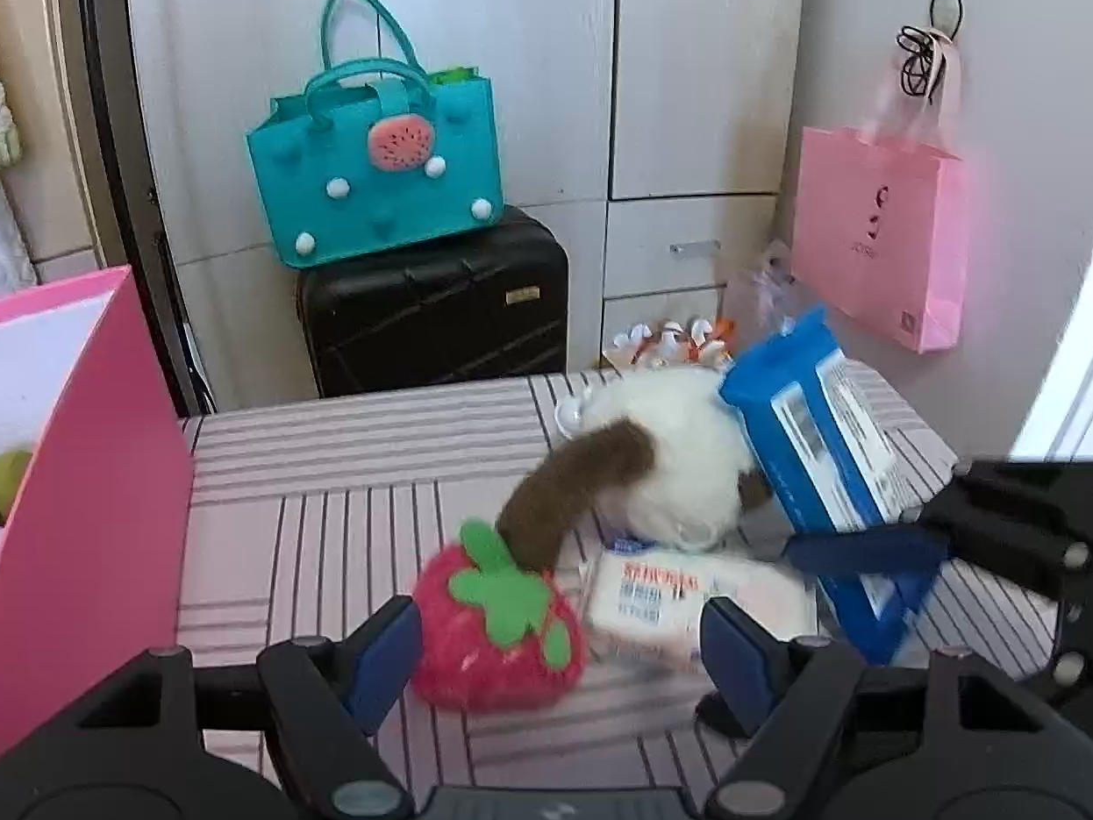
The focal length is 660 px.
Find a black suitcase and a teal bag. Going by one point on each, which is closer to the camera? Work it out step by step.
Black suitcase: pixel (475, 305), depth ≈ 81.2 cm
Teal bag: pixel (387, 163), depth ≈ 68.1 cm
Depths: 68.1 < 81.2
Closer to the camera: teal bag
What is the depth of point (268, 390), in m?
1.033
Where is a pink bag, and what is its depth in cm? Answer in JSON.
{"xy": [880, 203], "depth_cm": 76.7}
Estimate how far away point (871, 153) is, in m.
0.758
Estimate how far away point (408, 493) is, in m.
0.286
